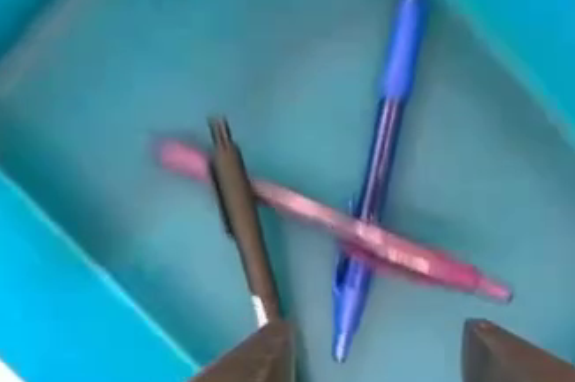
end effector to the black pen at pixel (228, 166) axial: 10.6 centimeters
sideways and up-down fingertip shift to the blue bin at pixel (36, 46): left by 12.1 centimeters; up by 5.4 centimeters
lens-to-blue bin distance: 21.0 centimeters
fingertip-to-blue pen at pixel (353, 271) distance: 10.4 centimeters
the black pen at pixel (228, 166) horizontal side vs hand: left
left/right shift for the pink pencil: right by 1.1 centimeters
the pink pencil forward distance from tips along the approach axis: 9.7 centimeters
